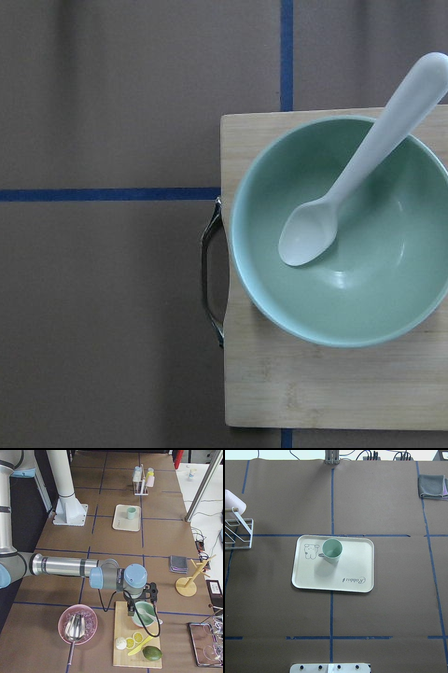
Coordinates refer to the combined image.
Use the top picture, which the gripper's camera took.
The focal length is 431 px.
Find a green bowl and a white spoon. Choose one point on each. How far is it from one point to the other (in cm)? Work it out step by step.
Green bowl: pixel (361, 280), depth ≈ 29.9 cm
White spoon: pixel (371, 154), depth ≈ 25.3 cm
Difference across the image ≈ 8.0 cm
Depth difference = 29.9 - 25.3 = 4.6 cm
Distance = √(difference across the image² + depth difference²) = √(8.0² + 4.6²) = 9.2 cm
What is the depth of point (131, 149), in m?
0.35
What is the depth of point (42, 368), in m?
0.36
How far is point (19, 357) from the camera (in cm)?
35.8
